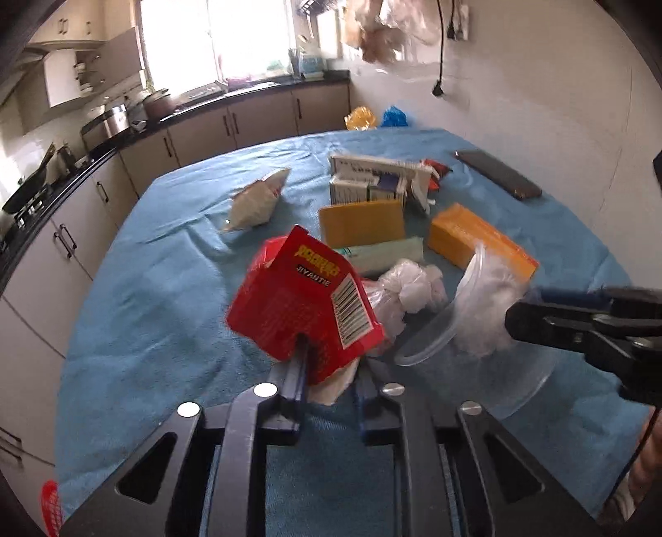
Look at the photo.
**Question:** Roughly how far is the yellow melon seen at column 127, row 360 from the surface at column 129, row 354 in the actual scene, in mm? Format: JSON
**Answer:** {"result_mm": null}

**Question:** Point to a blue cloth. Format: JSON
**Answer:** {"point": [165, 289]}

